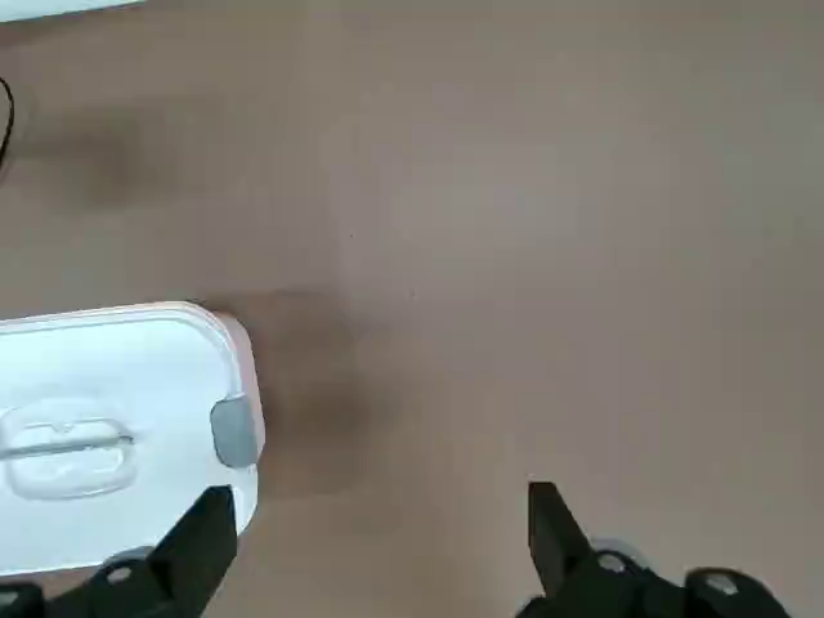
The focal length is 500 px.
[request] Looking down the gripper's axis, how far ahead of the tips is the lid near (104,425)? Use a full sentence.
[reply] Measured along the approach axis, the fingertips are short of the lid near (104,425) by 29.4 centimetres.
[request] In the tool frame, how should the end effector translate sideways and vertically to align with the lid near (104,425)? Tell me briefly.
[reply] Shift 27.9 centimetres to the left and 8.6 centimetres down.
